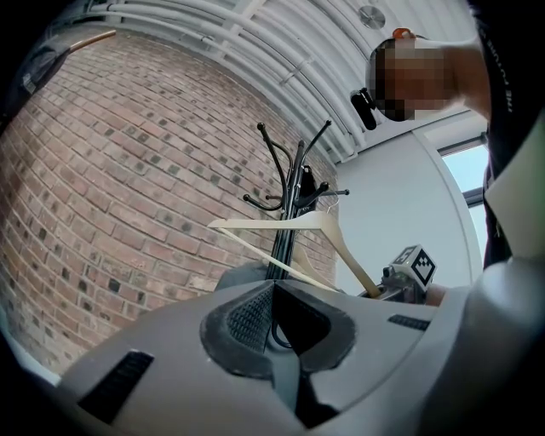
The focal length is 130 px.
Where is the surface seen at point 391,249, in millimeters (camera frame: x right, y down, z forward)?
(938, 259, 791)

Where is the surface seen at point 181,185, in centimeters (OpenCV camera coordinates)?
(-35.7, -12.6, 43.6)

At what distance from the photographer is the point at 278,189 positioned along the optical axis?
30.16 inches

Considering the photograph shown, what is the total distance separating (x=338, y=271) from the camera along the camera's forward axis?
103.3cm

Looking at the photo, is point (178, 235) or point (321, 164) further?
point (321, 164)

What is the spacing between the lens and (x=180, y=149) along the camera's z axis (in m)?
0.448

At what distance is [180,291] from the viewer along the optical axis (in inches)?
14.20

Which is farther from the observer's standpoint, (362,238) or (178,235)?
(362,238)

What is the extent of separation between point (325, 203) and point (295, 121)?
90.5 centimetres

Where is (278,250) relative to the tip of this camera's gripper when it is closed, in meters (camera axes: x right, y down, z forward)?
(0.006, 0.027, 0.192)

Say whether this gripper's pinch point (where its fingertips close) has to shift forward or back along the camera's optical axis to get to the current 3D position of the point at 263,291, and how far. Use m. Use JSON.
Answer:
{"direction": "back", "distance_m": 0.020}

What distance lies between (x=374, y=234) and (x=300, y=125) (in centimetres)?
129.0

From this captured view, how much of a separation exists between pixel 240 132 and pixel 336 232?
754 millimetres

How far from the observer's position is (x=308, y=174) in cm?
57.4

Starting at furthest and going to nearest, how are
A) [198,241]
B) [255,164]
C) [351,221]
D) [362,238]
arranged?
[351,221], [362,238], [255,164], [198,241]

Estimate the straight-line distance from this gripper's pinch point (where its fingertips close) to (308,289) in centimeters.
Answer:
2.7

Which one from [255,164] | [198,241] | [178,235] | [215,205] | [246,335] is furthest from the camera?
[255,164]

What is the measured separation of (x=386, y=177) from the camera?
1020 mm

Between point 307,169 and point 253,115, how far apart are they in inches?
24.21

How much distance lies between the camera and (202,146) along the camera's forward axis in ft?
1.684

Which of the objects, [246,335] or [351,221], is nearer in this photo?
[246,335]

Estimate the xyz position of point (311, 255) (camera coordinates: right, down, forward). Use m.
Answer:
(0.264, 0.260, 0.846)

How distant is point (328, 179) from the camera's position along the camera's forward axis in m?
1.300

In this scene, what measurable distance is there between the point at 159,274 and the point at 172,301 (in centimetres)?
10.3

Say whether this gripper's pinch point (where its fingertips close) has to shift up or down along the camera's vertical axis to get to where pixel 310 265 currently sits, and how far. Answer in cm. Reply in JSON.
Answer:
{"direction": "down", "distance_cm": 8.0}

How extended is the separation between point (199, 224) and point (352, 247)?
1.186 meters

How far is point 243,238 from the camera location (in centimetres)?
56.5
